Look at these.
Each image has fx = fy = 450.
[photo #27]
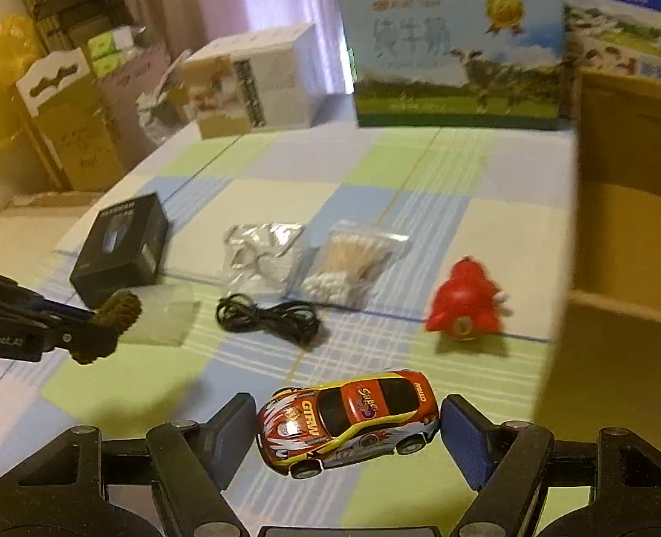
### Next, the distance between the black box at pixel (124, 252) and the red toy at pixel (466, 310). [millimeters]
312 millimeters

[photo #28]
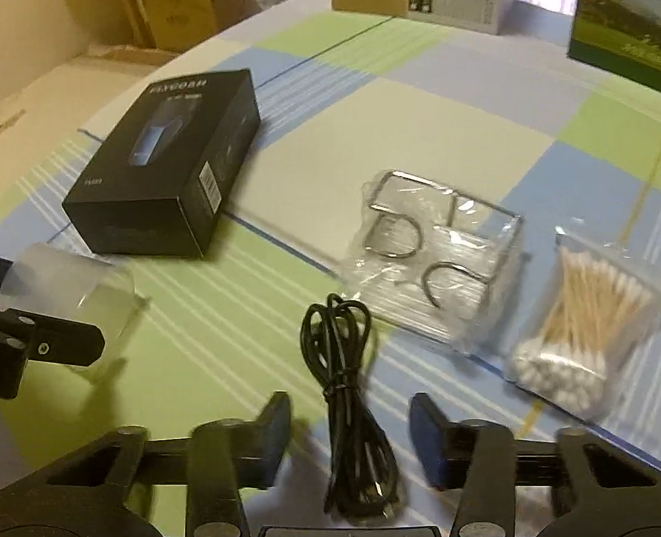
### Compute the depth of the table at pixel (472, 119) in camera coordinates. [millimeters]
288 millimeters

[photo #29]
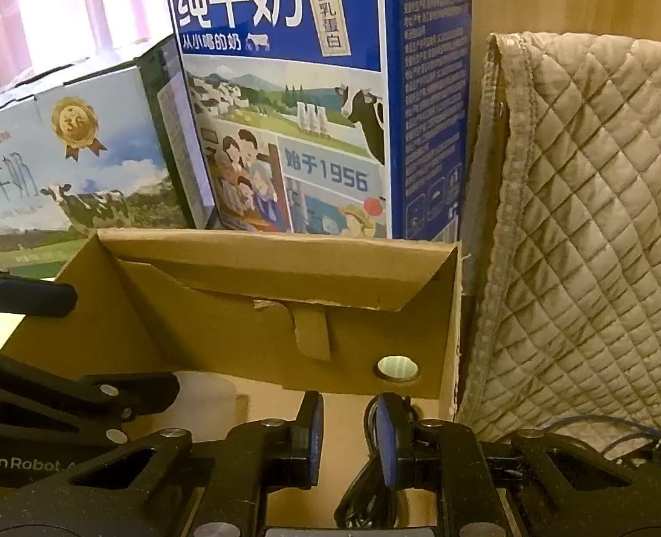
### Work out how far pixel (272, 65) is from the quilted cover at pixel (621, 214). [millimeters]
315 millimeters

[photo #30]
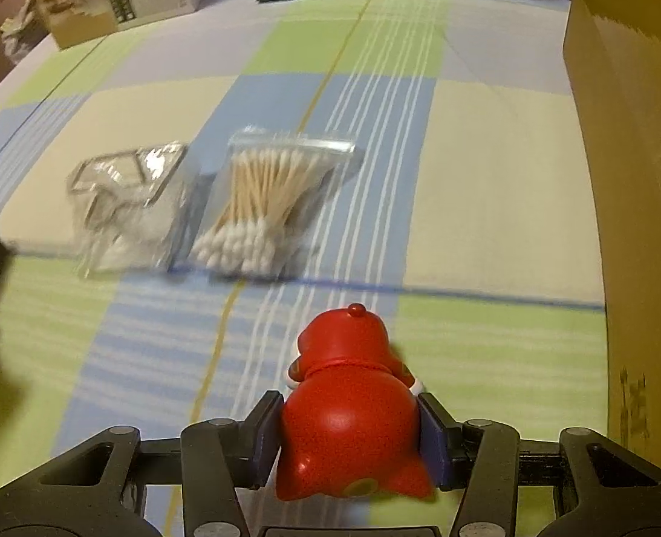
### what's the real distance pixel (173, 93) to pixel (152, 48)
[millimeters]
109 millimeters

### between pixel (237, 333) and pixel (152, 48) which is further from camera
pixel (152, 48)

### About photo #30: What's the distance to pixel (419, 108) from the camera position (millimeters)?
274 millimeters

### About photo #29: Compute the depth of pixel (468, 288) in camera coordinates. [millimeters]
437 millimeters

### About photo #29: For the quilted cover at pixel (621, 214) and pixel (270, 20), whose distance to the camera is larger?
the quilted cover at pixel (621, 214)

